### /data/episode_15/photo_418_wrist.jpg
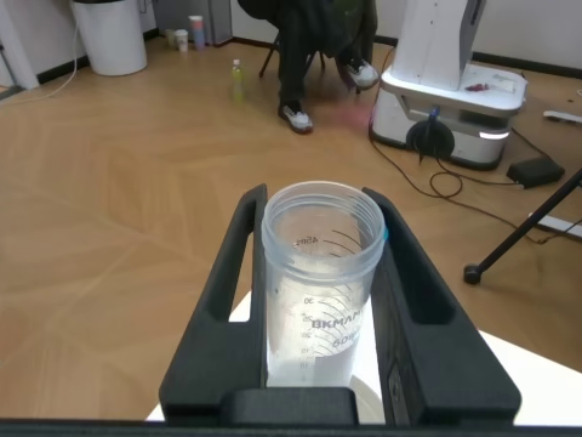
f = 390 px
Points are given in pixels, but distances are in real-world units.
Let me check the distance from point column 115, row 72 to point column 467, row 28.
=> approximately 6.4 ft
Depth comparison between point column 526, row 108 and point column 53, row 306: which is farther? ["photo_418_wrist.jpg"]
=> point column 526, row 108
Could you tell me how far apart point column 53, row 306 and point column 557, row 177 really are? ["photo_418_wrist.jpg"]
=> approximately 6.4 ft
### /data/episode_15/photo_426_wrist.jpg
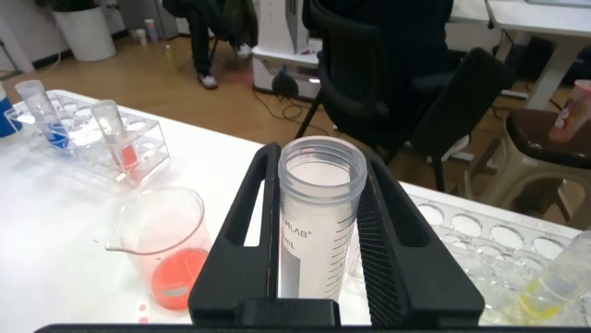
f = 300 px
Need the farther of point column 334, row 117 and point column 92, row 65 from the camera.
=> point column 92, row 65
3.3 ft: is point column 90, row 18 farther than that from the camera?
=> yes
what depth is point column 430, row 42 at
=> approximately 2.9 ft
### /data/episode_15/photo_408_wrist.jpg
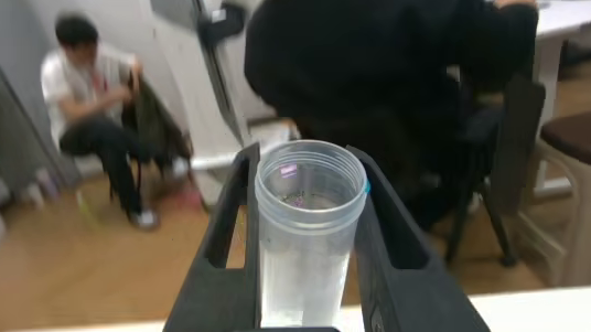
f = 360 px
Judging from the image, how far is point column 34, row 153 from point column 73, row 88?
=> approximately 3.9 ft
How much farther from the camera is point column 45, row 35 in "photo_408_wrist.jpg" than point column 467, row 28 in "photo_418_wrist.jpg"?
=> 4.3 ft
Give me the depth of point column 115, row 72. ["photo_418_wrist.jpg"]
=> approximately 7.8 ft
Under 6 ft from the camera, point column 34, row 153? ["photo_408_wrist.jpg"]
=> no
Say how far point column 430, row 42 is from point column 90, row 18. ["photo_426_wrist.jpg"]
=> approximately 9.2 ft
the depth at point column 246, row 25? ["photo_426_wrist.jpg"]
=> approximately 7.6 ft
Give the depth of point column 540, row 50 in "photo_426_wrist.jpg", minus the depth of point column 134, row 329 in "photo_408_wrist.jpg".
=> 6.1 ft
